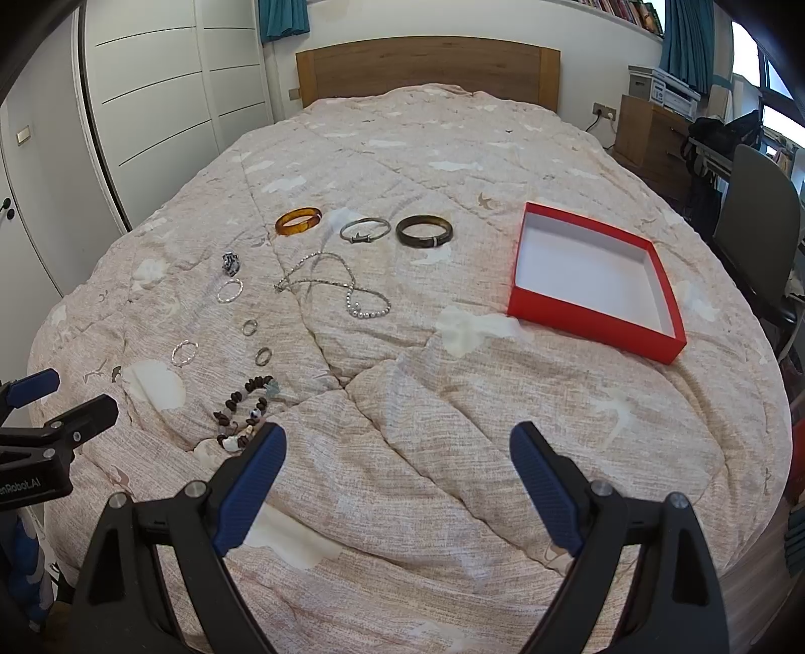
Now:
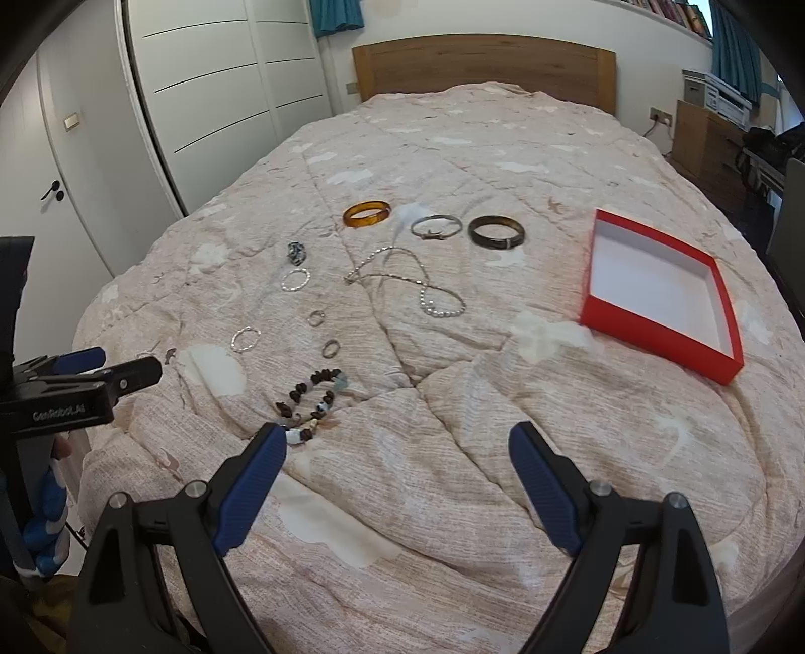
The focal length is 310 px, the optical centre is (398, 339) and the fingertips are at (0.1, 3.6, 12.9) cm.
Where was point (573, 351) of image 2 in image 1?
[499, 341]
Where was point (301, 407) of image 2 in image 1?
[237, 415]
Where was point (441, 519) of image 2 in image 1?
[375, 516]
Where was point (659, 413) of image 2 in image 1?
[595, 397]
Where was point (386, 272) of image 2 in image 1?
[313, 277]
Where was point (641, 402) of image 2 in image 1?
[574, 387]
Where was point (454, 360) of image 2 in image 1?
[379, 359]
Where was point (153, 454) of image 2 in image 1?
[105, 471]
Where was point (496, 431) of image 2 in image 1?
[423, 426]
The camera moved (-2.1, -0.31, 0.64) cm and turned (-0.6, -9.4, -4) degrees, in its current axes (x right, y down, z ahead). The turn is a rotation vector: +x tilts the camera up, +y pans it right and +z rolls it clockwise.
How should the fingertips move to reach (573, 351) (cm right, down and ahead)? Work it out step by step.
Match in image 1: (499, 341)
Lens distortion: too large to triangulate
Estimated depth ≈ 22.9 cm
Right of the camera ≈ 14.6 cm
Down from the camera ≈ 1.0 cm
Offset = (right, down, depth) − fingertips = (14.6, 1.0, 22.9) − (0.1, 3.6, 12.9) = (14.5, -2.6, 10.0) cm
Would the fingertips close on that exact spot? no
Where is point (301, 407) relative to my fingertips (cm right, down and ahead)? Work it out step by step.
Match in image 1: (237, 415)
Lens distortion: too large to triangulate
Estimated depth ≈ 25.7 cm
Right of the camera ≈ -8.5 cm
Down from the camera ≈ 5.9 cm
Offset = (right, down, depth) − fingertips = (-8.5, 5.9, 25.7) − (0.1, 3.6, 12.9) = (-8.6, 2.3, 12.8) cm
Would the fingertips close on that exact spot? no
